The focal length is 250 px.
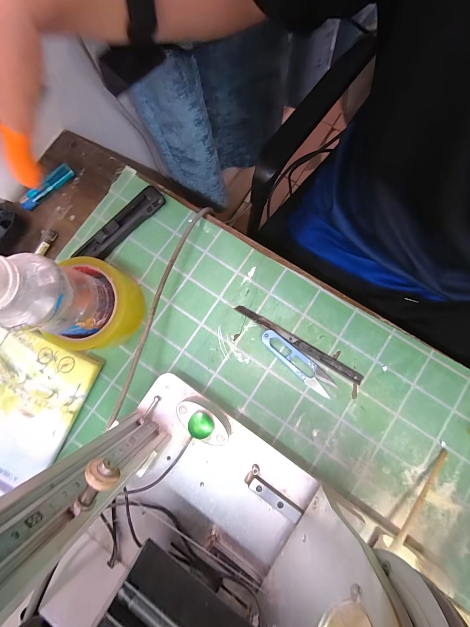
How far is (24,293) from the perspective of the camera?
7.57 inches

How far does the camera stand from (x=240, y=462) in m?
0.273

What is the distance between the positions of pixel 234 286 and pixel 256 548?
0.896 ft

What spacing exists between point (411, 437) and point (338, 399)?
8.8 cm

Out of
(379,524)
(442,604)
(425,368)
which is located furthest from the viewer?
(425,368)

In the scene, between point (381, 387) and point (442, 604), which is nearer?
point (442, 604)

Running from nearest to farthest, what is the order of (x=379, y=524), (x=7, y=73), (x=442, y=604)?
(x=442, y=604) → (x=7, y=73) → (x=379, y=524)

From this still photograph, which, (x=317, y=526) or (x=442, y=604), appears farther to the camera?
(x=317, y=526)

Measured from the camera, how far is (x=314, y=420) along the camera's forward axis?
0.950ft

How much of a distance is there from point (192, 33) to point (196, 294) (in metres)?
0.271

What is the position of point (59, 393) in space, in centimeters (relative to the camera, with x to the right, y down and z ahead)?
(-19.7, 8.9, 29.7)

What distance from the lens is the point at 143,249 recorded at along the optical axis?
0.325 m

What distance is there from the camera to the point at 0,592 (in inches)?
4.08

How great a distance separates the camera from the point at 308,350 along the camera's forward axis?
29.1 centimetres

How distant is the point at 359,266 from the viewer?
0.374 meters

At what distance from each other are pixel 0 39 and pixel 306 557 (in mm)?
445

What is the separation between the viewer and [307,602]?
0.612ft

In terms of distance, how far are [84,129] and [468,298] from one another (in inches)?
23.99

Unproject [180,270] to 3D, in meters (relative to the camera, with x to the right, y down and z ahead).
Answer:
(-0.068, -0.055, 0.318)

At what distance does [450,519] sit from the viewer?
26.7cm

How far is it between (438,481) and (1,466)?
0.478 m

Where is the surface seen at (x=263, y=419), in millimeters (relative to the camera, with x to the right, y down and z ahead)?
(33, 121, 294)

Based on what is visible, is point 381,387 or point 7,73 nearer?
point 7,73
